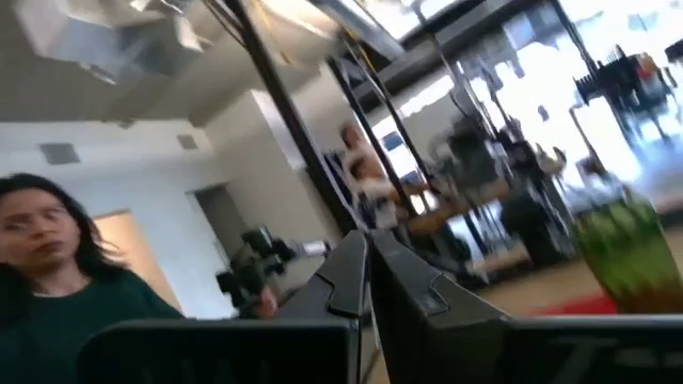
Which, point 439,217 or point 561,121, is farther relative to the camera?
point 561,121

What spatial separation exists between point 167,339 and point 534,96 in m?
5.126

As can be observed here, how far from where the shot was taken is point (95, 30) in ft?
7.740

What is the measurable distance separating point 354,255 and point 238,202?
507.7cm

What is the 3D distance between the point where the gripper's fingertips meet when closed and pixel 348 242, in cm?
1.7

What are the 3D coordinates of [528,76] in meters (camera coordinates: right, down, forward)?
(2.375, -1.455, 4.350)

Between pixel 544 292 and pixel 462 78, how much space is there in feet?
14.604

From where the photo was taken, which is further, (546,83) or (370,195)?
(546,83)

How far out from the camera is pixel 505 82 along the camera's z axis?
14.600 ft

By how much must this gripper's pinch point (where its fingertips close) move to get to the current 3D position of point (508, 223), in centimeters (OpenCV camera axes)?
(33.9, 4.8, 61.2)

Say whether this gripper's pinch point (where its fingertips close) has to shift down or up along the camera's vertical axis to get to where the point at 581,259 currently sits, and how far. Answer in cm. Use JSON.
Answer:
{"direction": "down", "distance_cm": 11.9}

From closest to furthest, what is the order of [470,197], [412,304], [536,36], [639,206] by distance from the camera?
1. [412,304]
2. [639,206]
3. [470,197]
4. [536,36]

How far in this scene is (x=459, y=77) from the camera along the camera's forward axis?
180.79 inches

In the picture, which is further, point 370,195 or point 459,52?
point 459,52

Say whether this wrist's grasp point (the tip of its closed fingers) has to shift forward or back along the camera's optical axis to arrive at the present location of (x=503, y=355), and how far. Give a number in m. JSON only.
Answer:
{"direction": "back", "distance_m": 0.072}

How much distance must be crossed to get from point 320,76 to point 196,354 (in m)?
4.678

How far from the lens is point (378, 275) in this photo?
89mm

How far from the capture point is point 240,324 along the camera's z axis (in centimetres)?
3.5

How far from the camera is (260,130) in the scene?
15.430 feet

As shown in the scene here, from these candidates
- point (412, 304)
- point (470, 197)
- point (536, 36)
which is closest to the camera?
point (412, 304)

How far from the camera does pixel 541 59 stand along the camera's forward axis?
4.275 m

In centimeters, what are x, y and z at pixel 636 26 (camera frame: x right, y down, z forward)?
(334.7, -187.0, 389.0)

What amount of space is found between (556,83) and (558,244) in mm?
4422

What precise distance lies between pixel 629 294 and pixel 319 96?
4.357 metres

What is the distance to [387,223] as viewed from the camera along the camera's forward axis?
2780mm

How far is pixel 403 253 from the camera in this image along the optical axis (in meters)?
0.088

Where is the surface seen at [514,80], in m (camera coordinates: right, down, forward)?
(2.227, -1.418, 4.406)
